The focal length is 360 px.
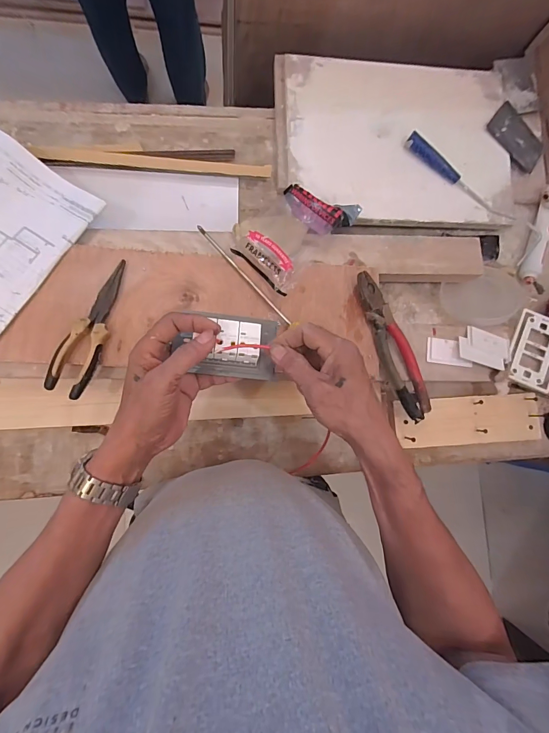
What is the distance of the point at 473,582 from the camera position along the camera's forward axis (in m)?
0.356

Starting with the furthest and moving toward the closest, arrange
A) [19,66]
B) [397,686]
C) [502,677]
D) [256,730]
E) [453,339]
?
[19,66] → [453,339] → [502,677] → [397,686] → [256,730]

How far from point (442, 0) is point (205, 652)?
94.6 cm

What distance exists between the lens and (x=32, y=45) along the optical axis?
1696 mm

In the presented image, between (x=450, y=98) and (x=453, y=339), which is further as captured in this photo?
(x=450, y=98)

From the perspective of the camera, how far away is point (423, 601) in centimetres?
35.8

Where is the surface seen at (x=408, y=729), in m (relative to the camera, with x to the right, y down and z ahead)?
(0.070, 0.191, 0.189)

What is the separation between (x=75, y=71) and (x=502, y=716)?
2527 mm

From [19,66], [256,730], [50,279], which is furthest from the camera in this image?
[19,66]

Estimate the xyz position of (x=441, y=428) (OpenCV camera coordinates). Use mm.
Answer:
(267, 99, 575)

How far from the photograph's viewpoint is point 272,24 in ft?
2.061

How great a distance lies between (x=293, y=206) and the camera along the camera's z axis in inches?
22.14

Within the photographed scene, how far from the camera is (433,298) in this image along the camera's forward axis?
0.632 metres

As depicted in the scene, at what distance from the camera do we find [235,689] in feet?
0.650

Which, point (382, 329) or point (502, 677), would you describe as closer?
point (502, 677)

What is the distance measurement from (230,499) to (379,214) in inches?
20.00

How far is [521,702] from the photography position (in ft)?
0.916

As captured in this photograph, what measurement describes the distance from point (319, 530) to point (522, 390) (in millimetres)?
498

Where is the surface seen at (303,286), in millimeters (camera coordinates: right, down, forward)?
(43, -117, 529)

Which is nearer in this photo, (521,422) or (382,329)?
(382,329)

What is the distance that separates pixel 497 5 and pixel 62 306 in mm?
895

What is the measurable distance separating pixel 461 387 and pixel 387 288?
21.3 centimetres

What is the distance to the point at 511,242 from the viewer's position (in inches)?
26.42
